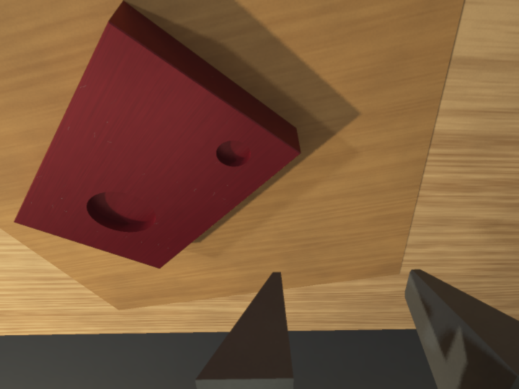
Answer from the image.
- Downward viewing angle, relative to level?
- 41°
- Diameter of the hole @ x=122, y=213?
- 0.040 m
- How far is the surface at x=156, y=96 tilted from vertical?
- 90°
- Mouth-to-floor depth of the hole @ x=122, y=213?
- 0.007 m
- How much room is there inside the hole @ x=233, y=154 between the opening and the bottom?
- 0.005 m
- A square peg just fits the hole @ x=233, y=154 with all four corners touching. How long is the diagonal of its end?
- 0.018 m
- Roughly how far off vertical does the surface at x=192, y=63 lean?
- 0°
